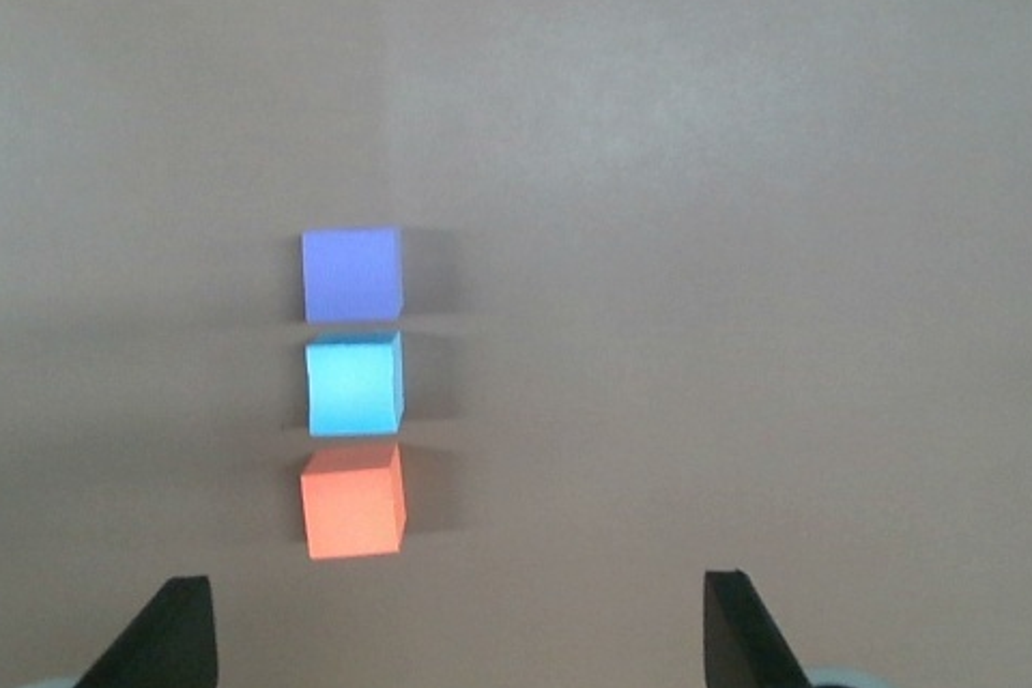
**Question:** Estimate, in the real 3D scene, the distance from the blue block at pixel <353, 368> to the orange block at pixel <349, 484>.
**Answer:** approx. 8.1 cm

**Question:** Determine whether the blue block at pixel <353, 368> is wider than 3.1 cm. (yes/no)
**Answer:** yes

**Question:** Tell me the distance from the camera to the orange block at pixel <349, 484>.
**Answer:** approx. 57.2 cm

